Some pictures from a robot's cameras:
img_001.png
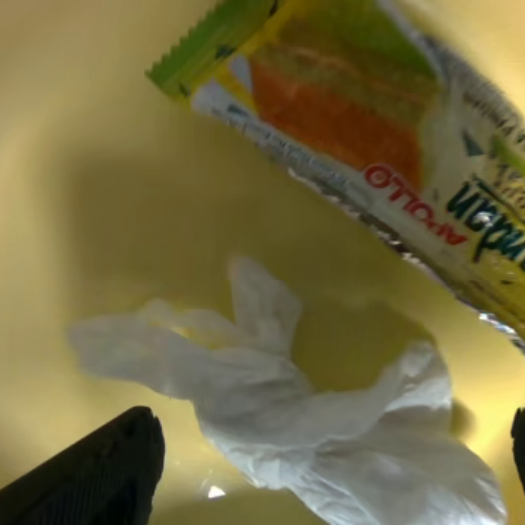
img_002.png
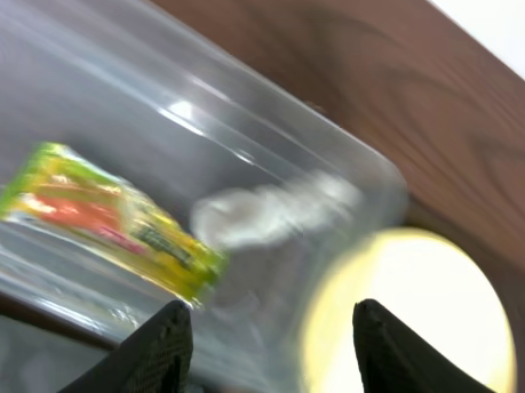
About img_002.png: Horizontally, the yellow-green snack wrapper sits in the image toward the left.
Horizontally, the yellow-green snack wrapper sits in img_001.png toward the right.
